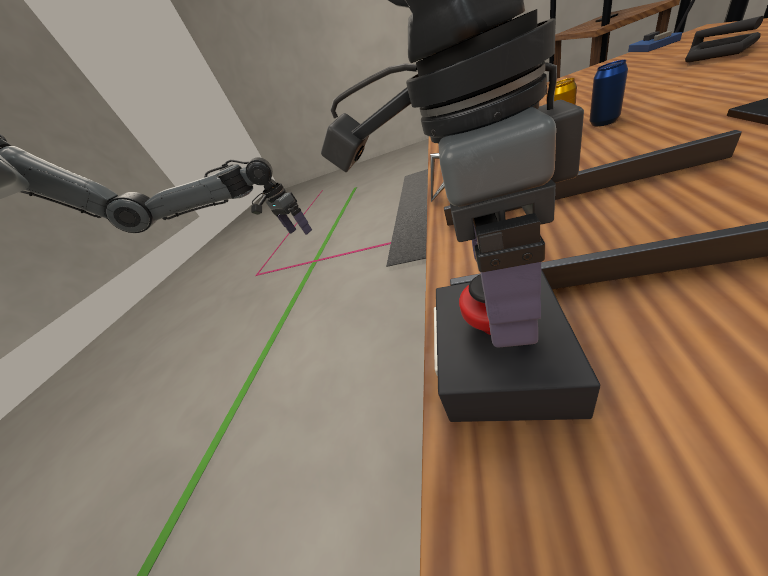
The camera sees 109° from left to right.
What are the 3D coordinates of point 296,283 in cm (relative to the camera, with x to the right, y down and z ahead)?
(-72.3, -3.7, 225.4)

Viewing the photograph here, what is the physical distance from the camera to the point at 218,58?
164.00 inches

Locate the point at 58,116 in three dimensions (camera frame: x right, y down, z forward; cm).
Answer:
(-509.3, -268.4, 426.7)

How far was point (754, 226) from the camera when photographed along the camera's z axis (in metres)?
0.250

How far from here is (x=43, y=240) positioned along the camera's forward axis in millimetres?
3883

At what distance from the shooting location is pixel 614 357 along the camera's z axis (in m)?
0.239

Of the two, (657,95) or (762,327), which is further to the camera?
(657,95)

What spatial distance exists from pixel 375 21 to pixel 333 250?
3.479 meters

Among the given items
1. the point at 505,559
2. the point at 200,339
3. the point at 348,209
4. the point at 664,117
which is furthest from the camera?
the point at 348,209

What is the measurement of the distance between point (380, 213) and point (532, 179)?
2.747m

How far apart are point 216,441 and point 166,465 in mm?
266

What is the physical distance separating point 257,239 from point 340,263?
5.996 ft

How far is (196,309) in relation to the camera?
2529 millimetres

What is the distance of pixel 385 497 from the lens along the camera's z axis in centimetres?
91.0

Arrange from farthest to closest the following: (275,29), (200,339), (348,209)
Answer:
(275,29) → (348,209) → (200,339)

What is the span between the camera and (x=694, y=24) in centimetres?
333.5

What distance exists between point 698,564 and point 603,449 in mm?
60

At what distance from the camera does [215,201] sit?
2.655 ft

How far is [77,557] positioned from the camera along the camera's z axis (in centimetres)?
111.4

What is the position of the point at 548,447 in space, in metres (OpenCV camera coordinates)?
(0.125, 0.121, 0.207)

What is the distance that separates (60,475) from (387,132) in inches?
199.16

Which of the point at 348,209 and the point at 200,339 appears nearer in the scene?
the point at 200,339

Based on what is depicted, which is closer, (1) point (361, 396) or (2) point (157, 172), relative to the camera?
(1) point (361, 396)
